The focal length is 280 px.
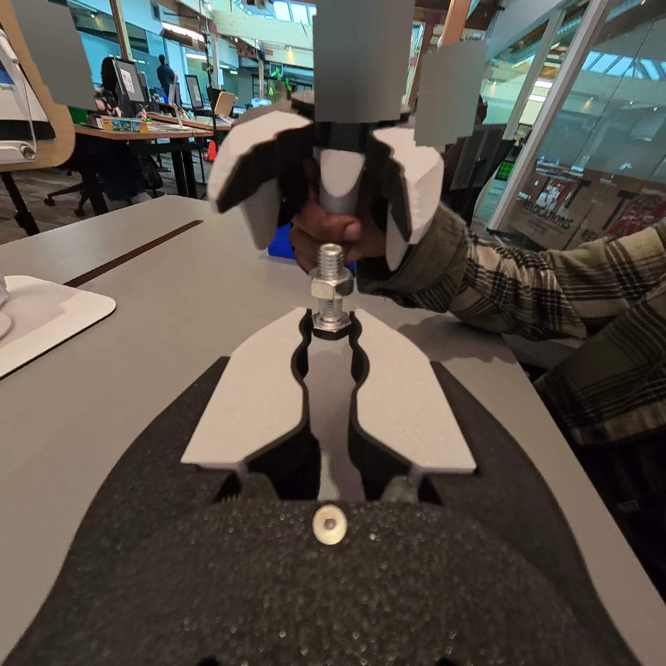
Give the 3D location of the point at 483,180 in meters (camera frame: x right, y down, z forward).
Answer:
(0.899, -0.912, 1.671)

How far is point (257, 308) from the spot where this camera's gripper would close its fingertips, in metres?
0.256

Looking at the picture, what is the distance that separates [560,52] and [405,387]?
5.785 metres

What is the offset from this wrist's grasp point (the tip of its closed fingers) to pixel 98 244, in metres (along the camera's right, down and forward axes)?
(-0.386, -0.136, 0.318)

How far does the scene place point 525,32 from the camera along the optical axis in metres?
3.937

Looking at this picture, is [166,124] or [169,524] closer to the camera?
[169,524]

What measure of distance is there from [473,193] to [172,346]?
202.4cm

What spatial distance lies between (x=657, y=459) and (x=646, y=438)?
0.086 feet

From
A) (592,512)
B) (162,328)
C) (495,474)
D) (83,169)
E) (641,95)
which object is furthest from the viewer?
(641,95)

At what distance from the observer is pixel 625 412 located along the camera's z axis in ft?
0.973

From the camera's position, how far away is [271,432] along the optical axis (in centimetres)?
6.9

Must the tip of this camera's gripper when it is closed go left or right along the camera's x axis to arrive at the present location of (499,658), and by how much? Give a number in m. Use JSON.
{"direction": "right", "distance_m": 0.023}

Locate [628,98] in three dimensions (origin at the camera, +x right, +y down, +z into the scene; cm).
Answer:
(275.0, -218.4, 260.1)

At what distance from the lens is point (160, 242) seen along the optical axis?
0.499 m

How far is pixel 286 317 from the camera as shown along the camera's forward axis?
0.379ft

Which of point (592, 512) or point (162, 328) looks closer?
point (592, 512)

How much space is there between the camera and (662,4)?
240.0 cm

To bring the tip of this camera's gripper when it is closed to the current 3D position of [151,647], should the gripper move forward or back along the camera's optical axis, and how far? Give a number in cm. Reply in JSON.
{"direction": "back", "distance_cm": 10.7}

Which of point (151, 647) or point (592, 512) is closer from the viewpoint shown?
point (151, 647)

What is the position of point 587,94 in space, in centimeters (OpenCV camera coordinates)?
(271.6, -255.3, 298.7)

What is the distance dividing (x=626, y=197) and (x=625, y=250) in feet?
10.363

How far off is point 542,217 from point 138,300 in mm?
4180

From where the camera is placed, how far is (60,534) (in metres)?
0.163

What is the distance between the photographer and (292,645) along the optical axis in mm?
37

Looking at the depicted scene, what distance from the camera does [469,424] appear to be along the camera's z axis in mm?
73

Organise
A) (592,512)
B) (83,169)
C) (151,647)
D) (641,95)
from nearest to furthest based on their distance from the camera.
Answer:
1. (151,647)
2. (592,512)
3. (83,169)
4. (641,95)

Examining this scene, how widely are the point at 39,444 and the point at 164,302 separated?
19.8 centimetres
